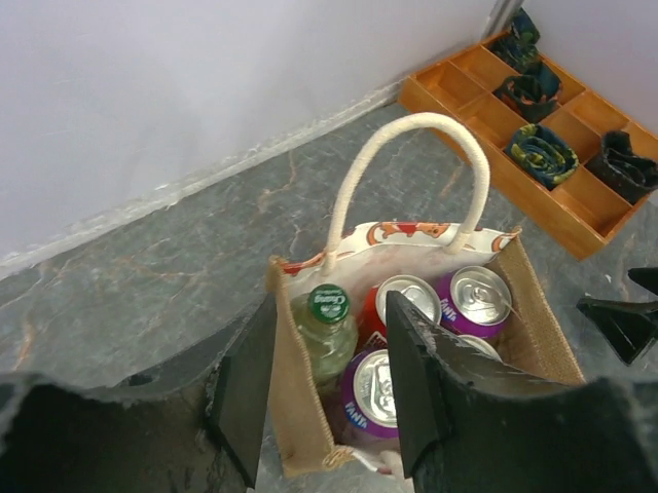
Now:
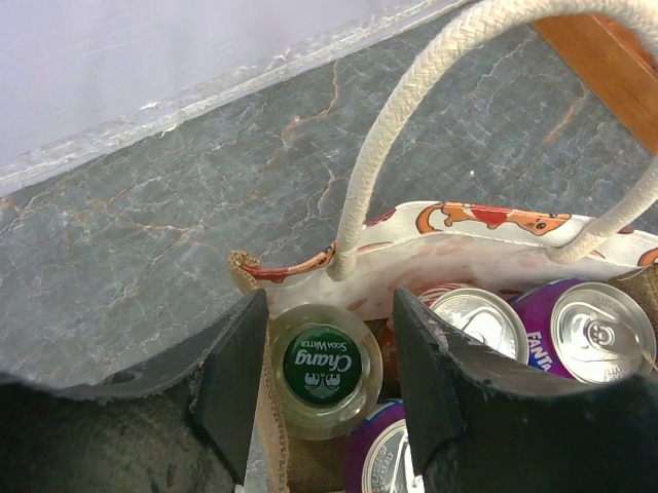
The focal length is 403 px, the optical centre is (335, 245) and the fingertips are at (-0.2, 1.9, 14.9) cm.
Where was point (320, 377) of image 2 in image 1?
[329, 307]
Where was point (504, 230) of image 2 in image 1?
[416, 237]
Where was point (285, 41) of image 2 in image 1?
[257, 139]
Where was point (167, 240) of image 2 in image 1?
[179, 283]
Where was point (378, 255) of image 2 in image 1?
[347, 262]
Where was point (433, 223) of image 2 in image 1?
[376, 237]
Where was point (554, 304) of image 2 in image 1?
[452, 280]
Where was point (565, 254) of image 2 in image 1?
[452, 247]
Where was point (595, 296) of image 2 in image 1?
[473, 273]
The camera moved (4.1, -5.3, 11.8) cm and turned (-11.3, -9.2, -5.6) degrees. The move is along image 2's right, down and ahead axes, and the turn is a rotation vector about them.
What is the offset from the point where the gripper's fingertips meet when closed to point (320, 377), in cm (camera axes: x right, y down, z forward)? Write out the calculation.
In image 1: (329, 307)
Lens distortion: small
Without the rotation = (329, 307) rotated by (11.3, 9.2, 5.6) degrees = (392, 229)
Parallax in y = 229 - 377 = -148 px
Pixels from centre = 229 - 245 = -16 px
Depth = (focal length * move down - pixels from centre * move ahead) / parallax = (403 * (-5.3) - (-16) * 11.8) / (-148) = (-2135.9 - (-188.8)) / (-148) = -1947.1 / (-148) = 13.2 cm
Right of the camera = (x - centre x) * depth / focal length = (320 - 335) * 13.2 / 403 = -0.5 cm
Down from the camera = (y - centre y) * depth / focal length = (377 - 245) * 13.2 / 403 = 4.3 cm
Offset = (right, down, depth) - fingertips = (-0.5, 4.3, 13.2) - (-0.2, 1.9, 14.9) = (-0.3, 2.4, -1.7) cm
Between the fingers? maybe
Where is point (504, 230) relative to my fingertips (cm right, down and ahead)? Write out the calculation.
In image 1: (416, 237)
Lens distortion: small
Without the rotation = (416, 237) rotated by (11.3, 9.2, 5.6) degrees = (493, 166)
Parallax in y = 166 - 230 = -64 px
Pixels from centre = 166 - 245 = -79 px
Depth = (focal length * move down - pixels from centre * move ahead) / parallax = (403 * (-5.3) - (-79) * 11.8) / (-64) = (-2135.9 - (-932.2)) / (-64) = -1203.7 / (-64) = 18.8 cm
Right of the camera = (x - centre x) * depth / focal length = (504 - 335) * 18.8 / 403 = 7.9 cm
Down from the camera = (y - centre y) * depth / focal length = (230 - 245) * 18.8 / 403 = -0.7 cm
Offset = (right, down, depth) - fingertips = (7.9, -0.7, 18.8) - (-0.2, 1.9, 14.9) = (8.1, -2.6, 3.9) cm
Between the fingers? no
